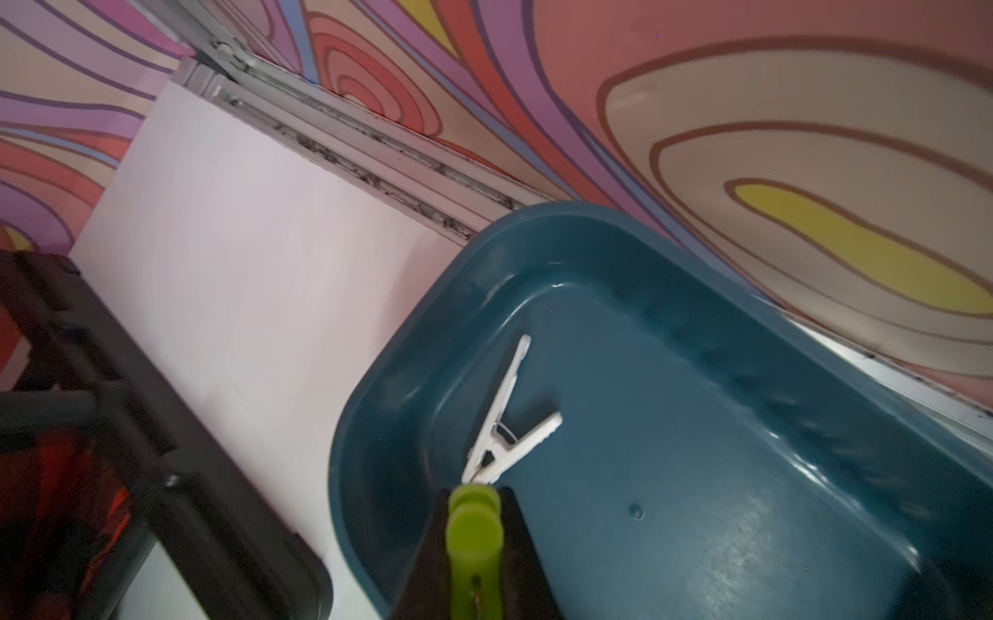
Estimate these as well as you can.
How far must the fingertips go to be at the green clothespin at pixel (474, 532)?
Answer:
roughly 1.1 inches
